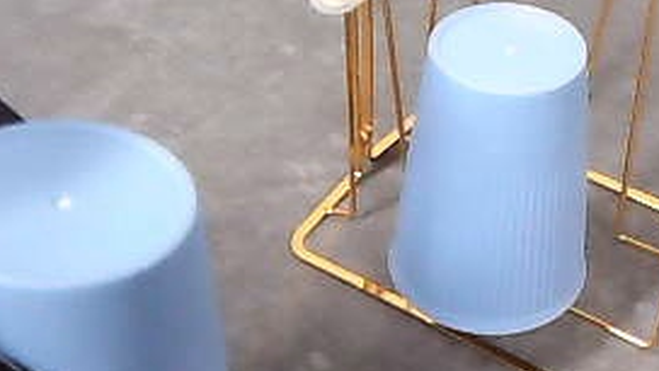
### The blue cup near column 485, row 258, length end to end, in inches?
I'd guess 5 in.

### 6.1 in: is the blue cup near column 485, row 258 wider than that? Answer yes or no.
No

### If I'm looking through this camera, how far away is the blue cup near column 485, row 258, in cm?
I'd estimate 41 cm.

